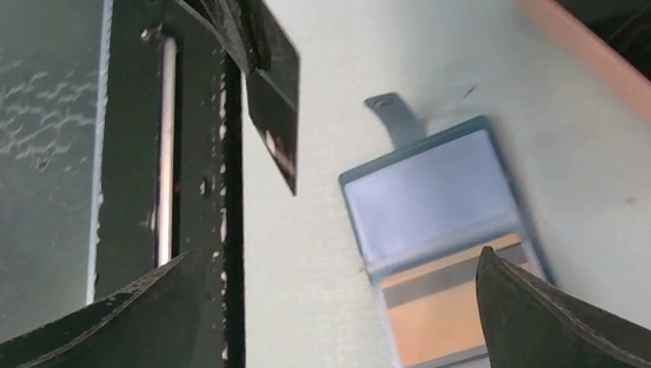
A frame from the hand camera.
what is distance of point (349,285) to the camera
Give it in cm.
32.6
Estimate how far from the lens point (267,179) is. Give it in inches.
14.6
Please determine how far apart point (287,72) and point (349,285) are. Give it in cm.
16.7
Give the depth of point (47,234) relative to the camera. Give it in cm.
43.5
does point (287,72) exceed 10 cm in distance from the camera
Yes.
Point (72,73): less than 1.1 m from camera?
Yes.
